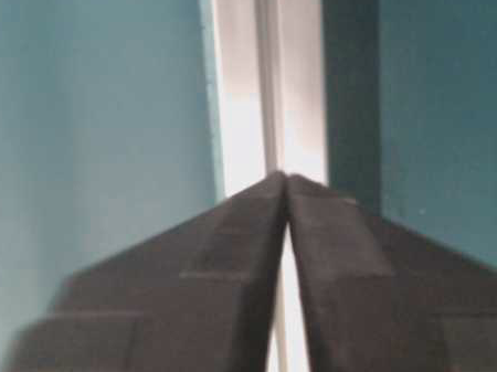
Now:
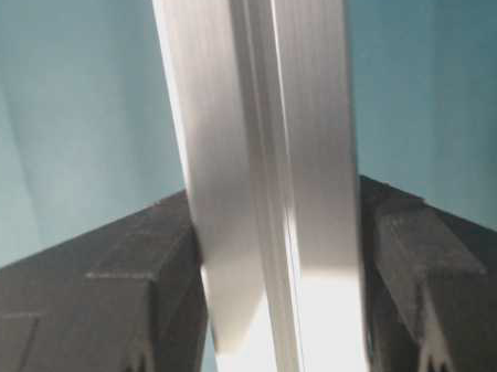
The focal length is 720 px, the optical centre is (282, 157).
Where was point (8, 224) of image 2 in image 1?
out of view
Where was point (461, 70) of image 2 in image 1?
out of view
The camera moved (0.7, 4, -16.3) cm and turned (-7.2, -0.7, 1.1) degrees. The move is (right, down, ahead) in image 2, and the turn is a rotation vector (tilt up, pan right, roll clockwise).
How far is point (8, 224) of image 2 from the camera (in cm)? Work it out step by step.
In image 1: out of view, so can't triangulate
Depth ≈ 46.1 cm
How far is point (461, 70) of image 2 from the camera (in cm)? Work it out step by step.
In image 1: out of view, so can't triangulate
Depth ≈ 42.2 cm
